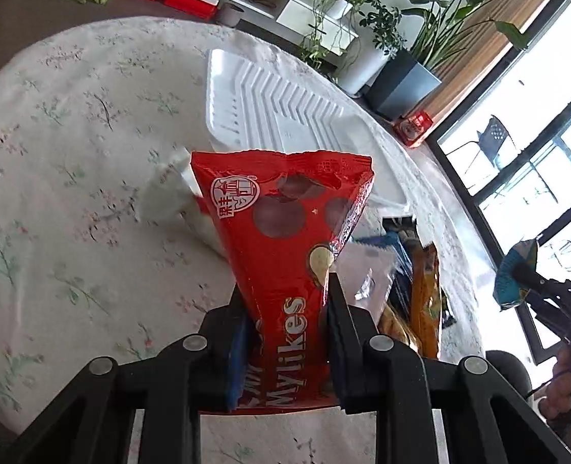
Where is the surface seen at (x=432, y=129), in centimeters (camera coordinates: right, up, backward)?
(128.7, 87.4, -242.4)

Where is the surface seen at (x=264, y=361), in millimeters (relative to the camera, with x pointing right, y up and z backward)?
(-7, -42, -96)

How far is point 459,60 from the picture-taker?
209.6 cm

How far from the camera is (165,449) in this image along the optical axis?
0.047m

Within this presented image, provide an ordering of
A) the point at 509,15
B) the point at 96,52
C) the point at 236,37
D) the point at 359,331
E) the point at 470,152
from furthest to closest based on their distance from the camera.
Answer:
the point at 470,152
the point at 509,15
the point at 236,37
the point at 96,52
the point at 359,331

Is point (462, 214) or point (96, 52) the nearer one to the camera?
point (96, 52)

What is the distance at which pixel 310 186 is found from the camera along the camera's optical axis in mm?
118

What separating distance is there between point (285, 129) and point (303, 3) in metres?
1.752

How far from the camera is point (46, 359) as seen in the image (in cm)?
13.3

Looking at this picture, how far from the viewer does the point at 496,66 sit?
81.10 inches

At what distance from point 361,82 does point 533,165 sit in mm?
1643

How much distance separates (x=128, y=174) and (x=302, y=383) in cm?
21.9

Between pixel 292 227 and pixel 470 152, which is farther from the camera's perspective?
pixel 470 152

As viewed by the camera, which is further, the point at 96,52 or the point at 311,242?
the point at 96,52

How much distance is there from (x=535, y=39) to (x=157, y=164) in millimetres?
3246

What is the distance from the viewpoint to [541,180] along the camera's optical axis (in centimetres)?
197.0

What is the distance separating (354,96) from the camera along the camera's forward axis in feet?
7.323

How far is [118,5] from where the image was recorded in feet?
4.216

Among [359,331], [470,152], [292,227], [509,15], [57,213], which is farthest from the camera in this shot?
[470,152]

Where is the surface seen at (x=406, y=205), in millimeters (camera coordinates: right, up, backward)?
(162, 34, -399)

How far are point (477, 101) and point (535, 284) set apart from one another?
9.407 ft

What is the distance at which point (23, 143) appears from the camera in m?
0.187

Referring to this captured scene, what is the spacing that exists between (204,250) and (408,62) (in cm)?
230.5
